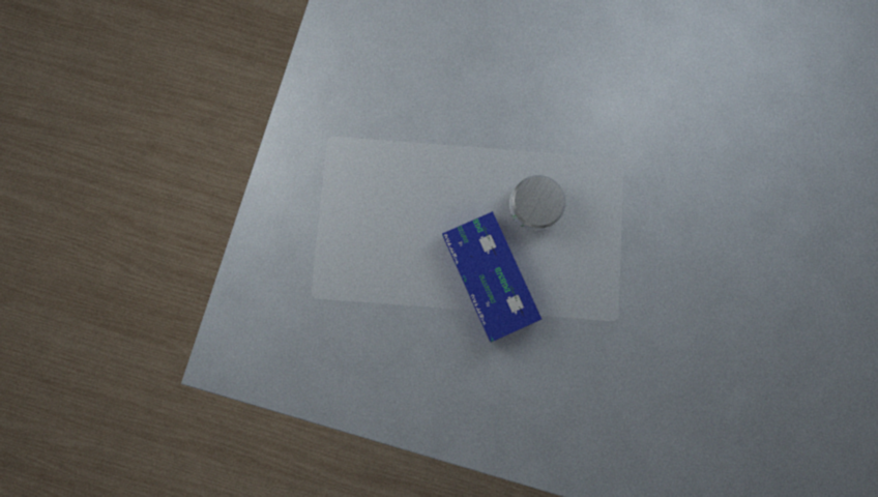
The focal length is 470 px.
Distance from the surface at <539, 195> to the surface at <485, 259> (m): 0.132
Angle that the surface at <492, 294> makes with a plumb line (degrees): 90
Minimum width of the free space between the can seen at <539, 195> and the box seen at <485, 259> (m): 0.029
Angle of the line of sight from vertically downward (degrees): 6
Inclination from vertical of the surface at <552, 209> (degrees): 90
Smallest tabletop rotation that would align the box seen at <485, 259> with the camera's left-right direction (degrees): 66
